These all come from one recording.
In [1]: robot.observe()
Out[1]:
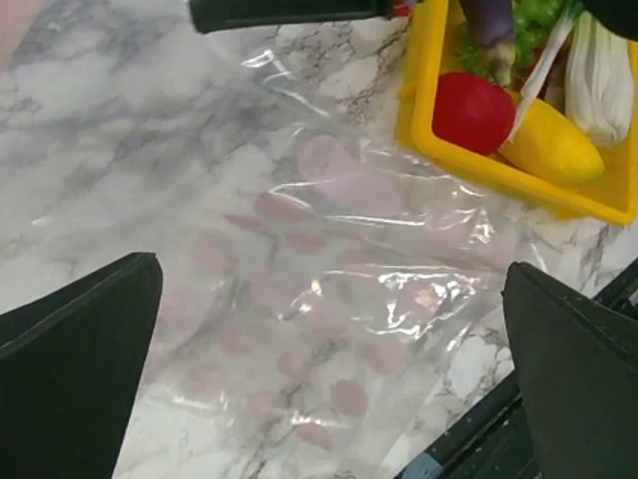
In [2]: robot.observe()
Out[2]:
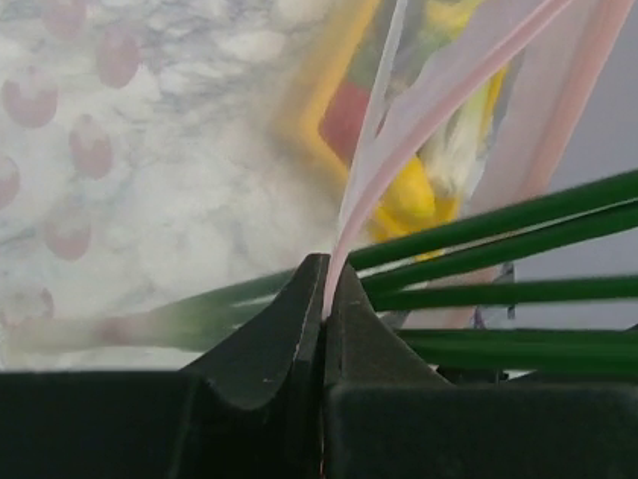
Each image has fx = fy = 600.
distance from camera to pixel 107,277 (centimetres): 42.2
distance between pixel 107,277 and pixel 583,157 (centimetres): 65.0
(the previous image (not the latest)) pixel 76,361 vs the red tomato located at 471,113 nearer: pixel 76,361
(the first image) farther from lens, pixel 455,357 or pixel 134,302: pixel 455,357
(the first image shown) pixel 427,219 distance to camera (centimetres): 50.7
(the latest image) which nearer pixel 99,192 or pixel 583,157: pixel 99,192
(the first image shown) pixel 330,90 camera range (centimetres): 48.3
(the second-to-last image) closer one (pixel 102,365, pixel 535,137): pixel 102,365
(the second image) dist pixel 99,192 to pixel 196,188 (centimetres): 8.0
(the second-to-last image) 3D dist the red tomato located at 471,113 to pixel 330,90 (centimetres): 11.6
